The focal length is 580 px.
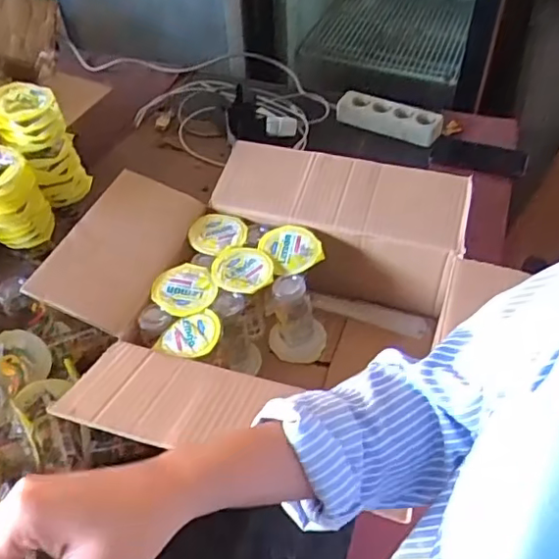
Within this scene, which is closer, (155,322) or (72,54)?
(155,322)

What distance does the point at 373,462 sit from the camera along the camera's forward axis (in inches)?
14.09

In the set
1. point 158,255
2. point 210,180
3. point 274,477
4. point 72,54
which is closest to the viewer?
point 274,477

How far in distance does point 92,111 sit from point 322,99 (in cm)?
46.3

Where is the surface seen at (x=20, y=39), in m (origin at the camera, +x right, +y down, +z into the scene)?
(-0.450, -0.416, 1.012)

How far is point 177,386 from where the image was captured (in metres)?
0.579

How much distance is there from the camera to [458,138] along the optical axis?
114.2cm

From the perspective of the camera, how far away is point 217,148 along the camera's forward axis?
108.2 centimetres

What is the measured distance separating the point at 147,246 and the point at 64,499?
1.585 ft

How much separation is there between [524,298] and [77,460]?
18.26 inches

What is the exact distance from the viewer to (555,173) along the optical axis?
3.939ft

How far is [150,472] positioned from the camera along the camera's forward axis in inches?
12.02

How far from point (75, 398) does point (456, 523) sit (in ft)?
1.233

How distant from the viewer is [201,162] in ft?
3.527

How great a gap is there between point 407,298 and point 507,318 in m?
0.448

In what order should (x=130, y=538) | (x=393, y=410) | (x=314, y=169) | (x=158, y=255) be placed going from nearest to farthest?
(x=130, y=538) < (x=393, y=410) < (x=158, y=255) < (x=314, y=169)

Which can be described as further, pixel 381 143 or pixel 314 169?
pixel 381 143

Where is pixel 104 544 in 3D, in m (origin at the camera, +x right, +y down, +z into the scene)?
(-0.083, 0.125, 0.275)

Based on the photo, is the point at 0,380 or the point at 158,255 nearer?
the point at 0,380

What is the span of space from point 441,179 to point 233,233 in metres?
0.291

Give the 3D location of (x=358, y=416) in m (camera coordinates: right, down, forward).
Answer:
(0.049, 0.085, 0.361)

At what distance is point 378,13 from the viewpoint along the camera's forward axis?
1.670 metres

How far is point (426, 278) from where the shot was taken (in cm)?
75.9
